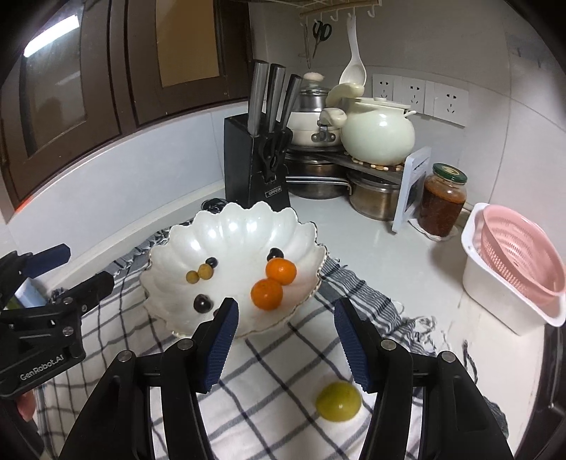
How far does the point at 385,120 lie from the point of view of this shot (millimetres)? -> 309mm or so.
The point at 193,224 is how far from the camera (millimetres)? -> 389mm from the camera.
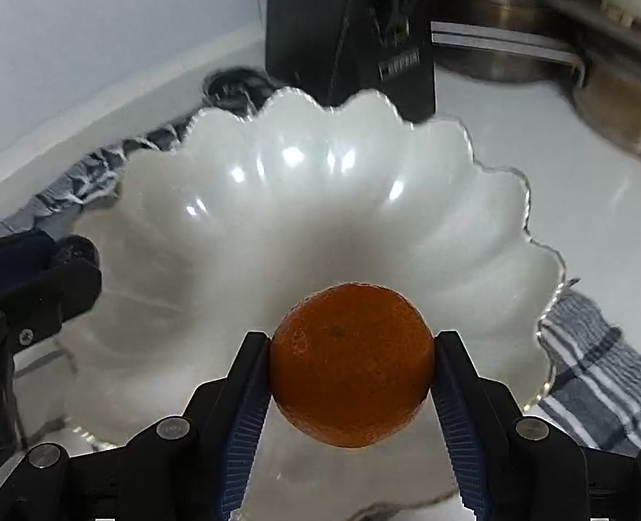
How far does the point at 530,14 lie from the point of view of this shot (millimetres)? -> 333mm or so.
The point at 4,451 is how far from the camera (millimetres)? -> 70mm from the camera.
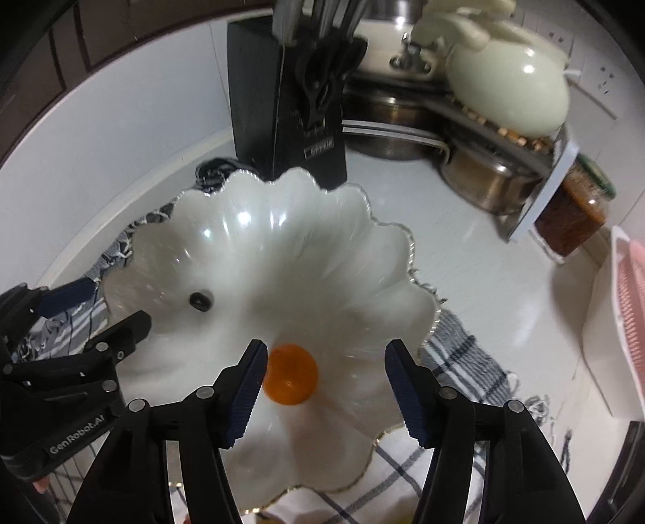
How far does the point at 314,125 lie from the point of view of this shot (millimetres)? -> 228mm or so.
The point at 519,322 is how far from the camera (millimetres)? -> 213mm from the camera.
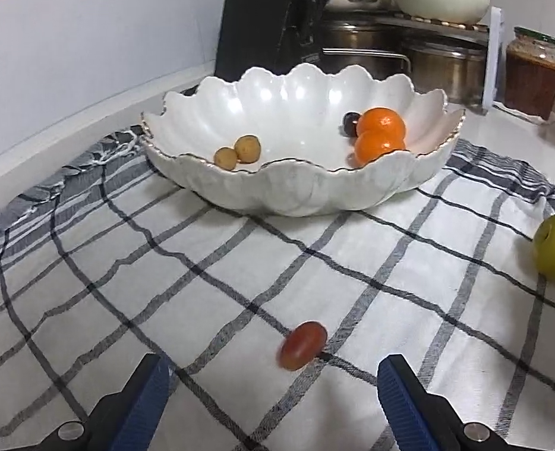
How far does the point at 146,2 lie from the point of view of this shot (millimetres)? -> 423mm or so.
The point at 55,355 is how far from the camera (millimetres)? -> 185mm from the camera.
